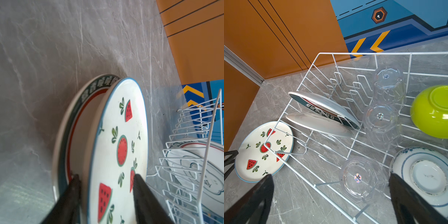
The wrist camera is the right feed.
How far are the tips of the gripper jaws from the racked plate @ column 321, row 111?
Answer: About 178 millimetres straight-line.
